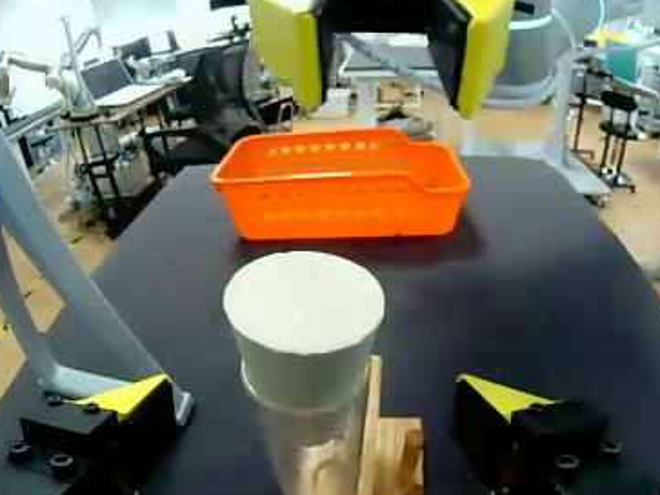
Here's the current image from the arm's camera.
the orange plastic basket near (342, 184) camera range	40 cm
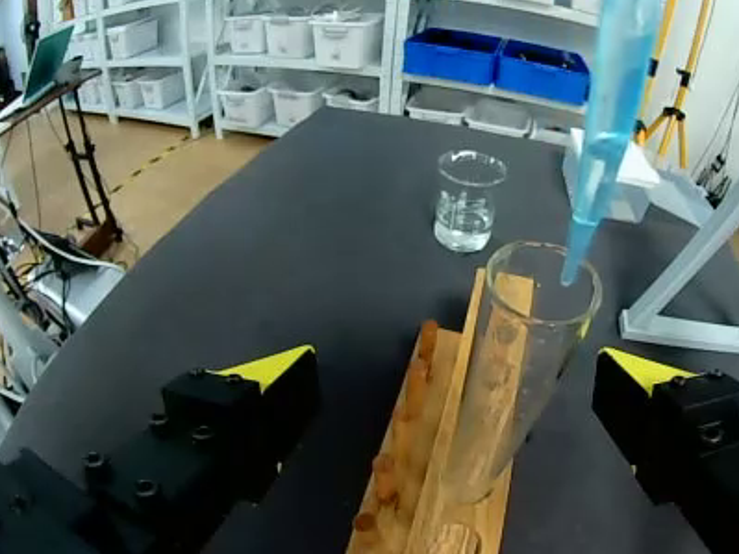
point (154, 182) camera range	196 cm
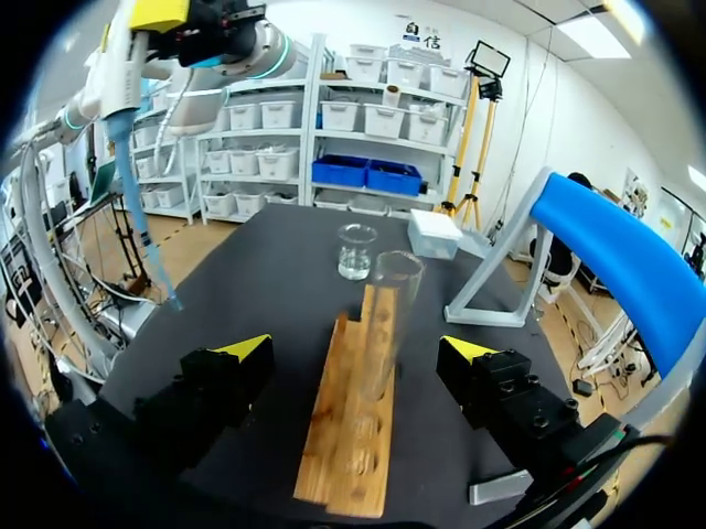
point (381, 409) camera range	15 cm
